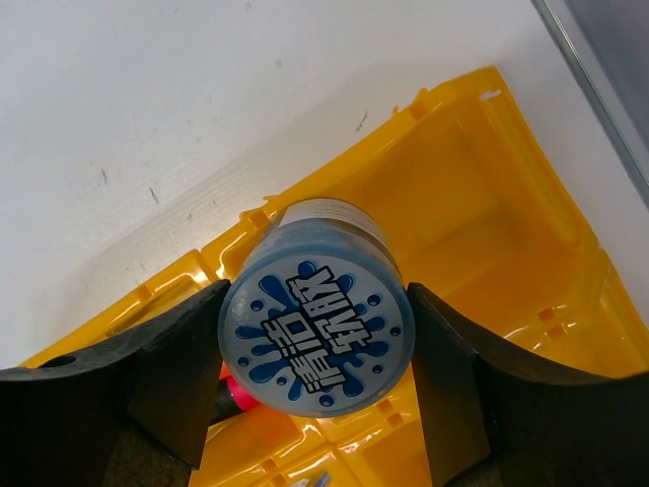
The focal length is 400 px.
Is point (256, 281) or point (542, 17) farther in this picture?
point (542, 17)

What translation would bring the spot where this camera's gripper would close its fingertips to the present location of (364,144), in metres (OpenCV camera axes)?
(0.020, -0.063, 0.034)

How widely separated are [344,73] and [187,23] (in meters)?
0.106

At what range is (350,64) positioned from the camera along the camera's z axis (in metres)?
0.249

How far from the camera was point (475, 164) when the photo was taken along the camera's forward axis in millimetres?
248

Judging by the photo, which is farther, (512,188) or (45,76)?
(45,76)

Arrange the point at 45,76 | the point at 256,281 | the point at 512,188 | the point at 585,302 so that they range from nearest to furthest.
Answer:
the point at 256,281 → the point at 585,302 → the point at 512,188 → the point at 45,76

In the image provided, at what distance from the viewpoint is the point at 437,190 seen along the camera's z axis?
0.833 feet

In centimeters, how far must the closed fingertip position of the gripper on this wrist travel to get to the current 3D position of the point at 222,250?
6.6

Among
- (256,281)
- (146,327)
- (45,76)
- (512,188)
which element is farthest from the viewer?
(45,76)

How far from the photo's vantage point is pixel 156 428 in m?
0.085

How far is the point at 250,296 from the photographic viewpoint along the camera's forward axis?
0.394 feet

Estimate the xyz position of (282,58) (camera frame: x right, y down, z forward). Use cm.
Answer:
(-3.2, -11.6, 25.2)

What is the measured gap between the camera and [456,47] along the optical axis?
0.799 ft

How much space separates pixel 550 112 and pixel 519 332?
0.144 m

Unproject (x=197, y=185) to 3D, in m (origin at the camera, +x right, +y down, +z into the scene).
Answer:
(-0.091, -0.037, 0.267)

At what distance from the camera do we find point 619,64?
9.69 inches

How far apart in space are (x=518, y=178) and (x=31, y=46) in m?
0.319

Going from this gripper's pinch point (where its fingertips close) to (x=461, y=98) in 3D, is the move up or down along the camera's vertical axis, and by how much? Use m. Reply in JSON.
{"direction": "up", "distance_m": 0.084}

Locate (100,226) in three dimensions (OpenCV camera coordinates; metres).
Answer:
(-0.162, -0.010, 0.276)

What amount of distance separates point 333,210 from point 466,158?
0.436 feet

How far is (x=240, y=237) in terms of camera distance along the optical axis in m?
0.192

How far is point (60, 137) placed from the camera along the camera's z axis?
0.269 meters

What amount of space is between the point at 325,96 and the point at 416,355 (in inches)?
7.24

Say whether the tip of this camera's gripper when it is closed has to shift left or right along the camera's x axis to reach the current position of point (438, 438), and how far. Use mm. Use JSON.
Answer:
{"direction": "right", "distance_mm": 32}

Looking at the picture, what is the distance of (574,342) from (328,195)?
5.44 inches

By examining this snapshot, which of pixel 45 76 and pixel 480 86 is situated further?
pixel 45 76
